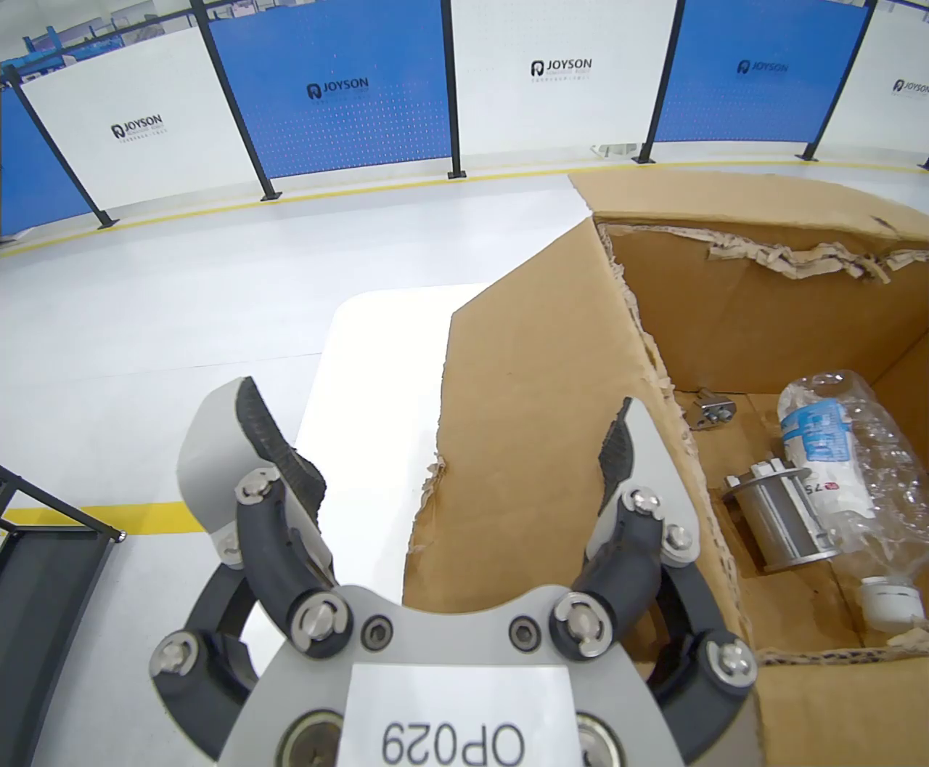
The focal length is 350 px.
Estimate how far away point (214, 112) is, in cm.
220.0
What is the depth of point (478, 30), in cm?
202.4
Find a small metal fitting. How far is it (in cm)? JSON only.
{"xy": [708, 409], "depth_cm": 28.5}
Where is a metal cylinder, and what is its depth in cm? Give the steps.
Position in the image: (780, 511)
Opposite edges: (761, 462), (797, 566)
Span in the image = sqrt((797 - 761)^2 + (566 - 462)^2) = 110 px
Actual span: about 6.6 cm
Depth = focal length * actual span / span in the image = 350 * 6.6 / 110 = 21.0 cm
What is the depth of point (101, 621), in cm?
82.6
